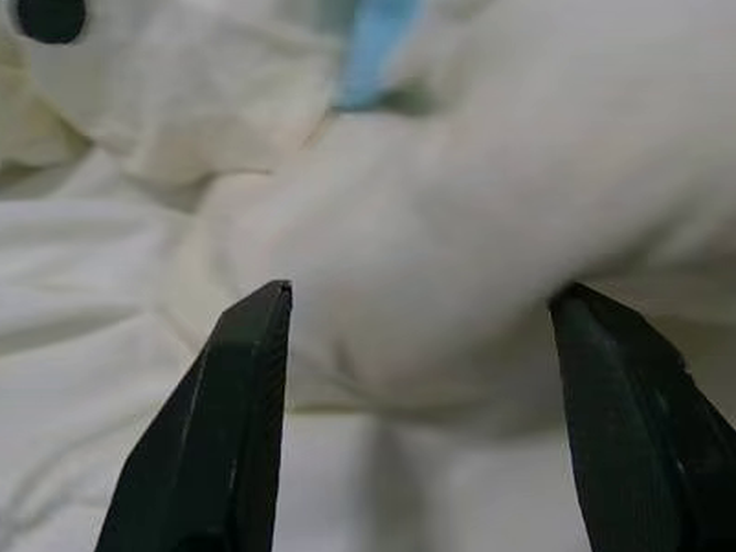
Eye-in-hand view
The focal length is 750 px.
Which of the point at (129, 0) and the point at (714, 52) is at the front, depth-wise?
point at (714, 52)
camera to the point at (467, 189) longer than camera to the point at (171, 463)? Yes or no?
yes
Check if the point at (48, 140) is closer to camera than the point at (210, 87). Yes or no?
no
How far does the point at (89, 6) lie from the point of view of this shot in centimetres? Leave out the unit.
16.8
Distance of the point at (48, 140) relative to the point at (467, 189) in centimetres? Leave out the unit.
13.9
